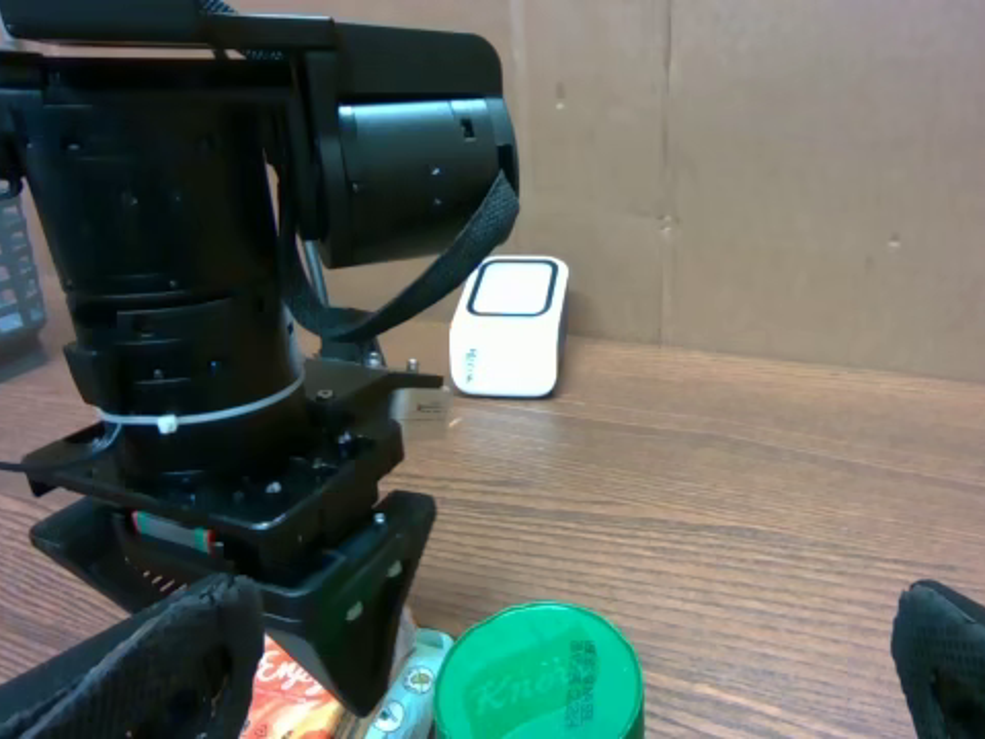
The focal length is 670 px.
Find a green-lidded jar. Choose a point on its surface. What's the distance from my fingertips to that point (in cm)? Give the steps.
Where the fingertips would meet: pixel (577, 611), depth: about 9.5 cm
Green-lidded jar: pixel (540, 680), depth: about 20.6 cm
Ahead = object depth - fingertip depth = 20.6 - 9.5 = 11.1 cm
Right of the fingertips: about -1.2 cm
Down from the fingertips: about 6.2 cm
Total distance = sqrt(ahead^2 + right^2 + down^2) = sqrt(11.1^2 + (-1.2)^2 + 6.2^2) = 12.8 cm
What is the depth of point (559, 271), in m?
0.590
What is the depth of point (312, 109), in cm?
17.4
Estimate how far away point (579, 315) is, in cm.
67.6
